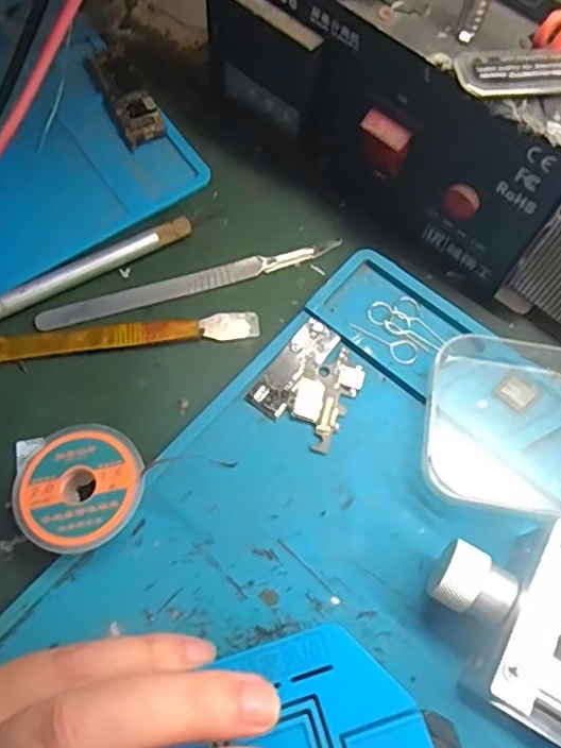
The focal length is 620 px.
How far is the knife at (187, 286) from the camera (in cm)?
25.9
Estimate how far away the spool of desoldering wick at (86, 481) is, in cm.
22.1
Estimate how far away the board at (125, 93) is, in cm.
29.2
